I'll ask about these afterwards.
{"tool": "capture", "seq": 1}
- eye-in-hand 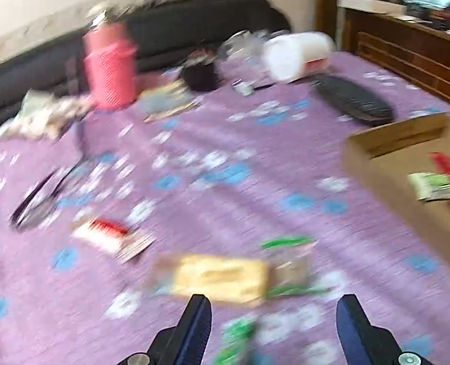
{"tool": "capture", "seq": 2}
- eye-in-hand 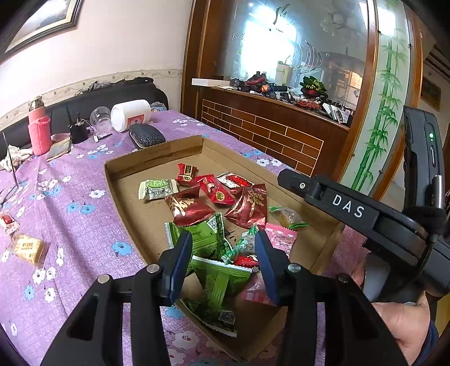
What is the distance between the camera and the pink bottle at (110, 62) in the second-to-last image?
~17.8in
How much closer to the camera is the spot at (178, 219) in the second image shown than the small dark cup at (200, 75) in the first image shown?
12.8in
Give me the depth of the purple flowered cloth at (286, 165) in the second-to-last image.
~12.4in
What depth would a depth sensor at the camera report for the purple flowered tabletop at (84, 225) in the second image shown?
~6.6in
